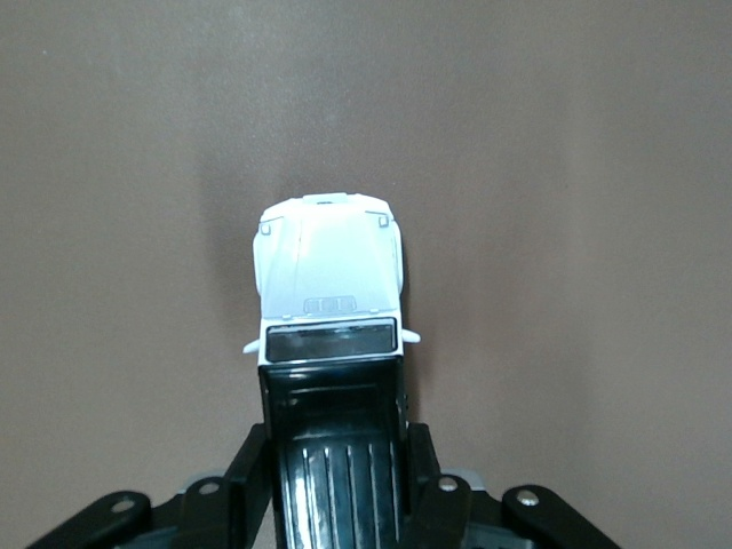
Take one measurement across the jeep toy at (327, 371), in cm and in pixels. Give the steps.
Actual size ≈ 4.2 cm
Edges: (260, 371), (403, 371)
Size in pixels = 403 − 260 = 143 px
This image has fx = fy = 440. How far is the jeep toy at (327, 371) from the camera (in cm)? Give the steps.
Distance from the camera = focal length × actual size / size in pixels = 440 × 4.2 / 143 = 12.9 cm
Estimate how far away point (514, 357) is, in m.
0.181
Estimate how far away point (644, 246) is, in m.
0.177
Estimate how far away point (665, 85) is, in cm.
17.0
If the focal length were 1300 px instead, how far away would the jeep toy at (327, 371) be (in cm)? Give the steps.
Distance from the camera = focal length × actual size / size in pixels = 1300 × 4.2 / 143 = 38.2 cm
